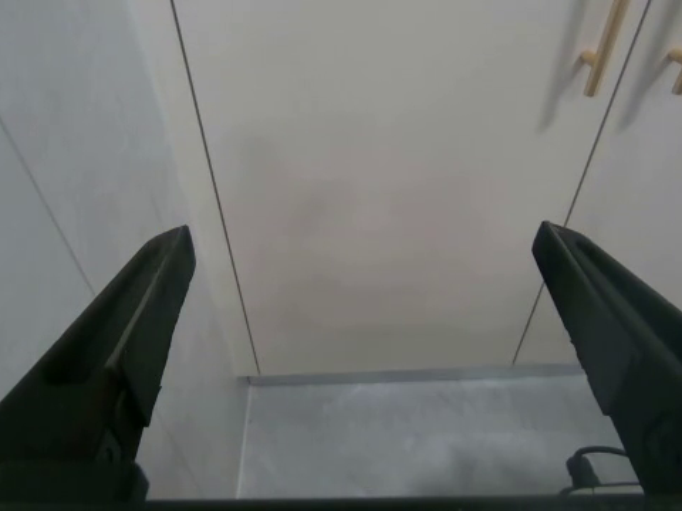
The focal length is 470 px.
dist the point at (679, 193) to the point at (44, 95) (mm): 616
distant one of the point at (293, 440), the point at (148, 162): point at (293, 440)
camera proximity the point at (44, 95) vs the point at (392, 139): point at (44, 95)
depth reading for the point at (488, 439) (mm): 745
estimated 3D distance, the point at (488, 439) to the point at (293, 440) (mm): 314
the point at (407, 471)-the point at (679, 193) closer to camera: point at (679, 193)
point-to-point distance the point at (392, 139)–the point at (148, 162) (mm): 235
